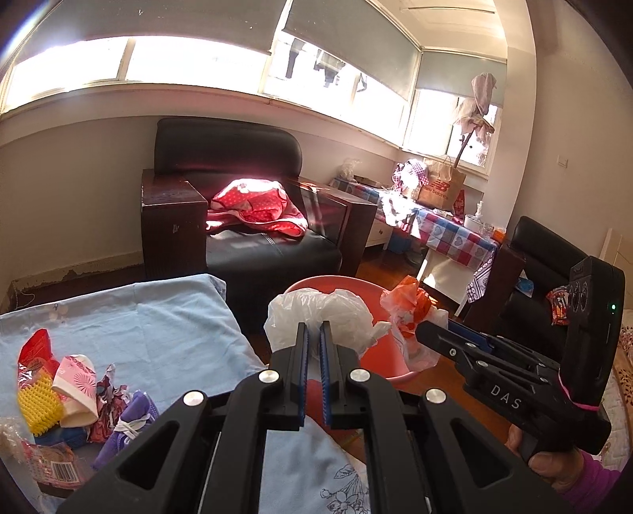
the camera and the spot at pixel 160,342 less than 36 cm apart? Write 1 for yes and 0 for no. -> 1
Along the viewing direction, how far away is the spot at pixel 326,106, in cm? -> Around 151 cm.
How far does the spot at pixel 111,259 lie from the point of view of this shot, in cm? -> About 101 cm from the camera.
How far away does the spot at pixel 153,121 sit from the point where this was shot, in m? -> It's about 0.82 m away.
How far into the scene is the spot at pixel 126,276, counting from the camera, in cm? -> Its depth is about 103 cm.
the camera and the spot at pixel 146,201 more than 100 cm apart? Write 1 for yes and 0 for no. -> 0
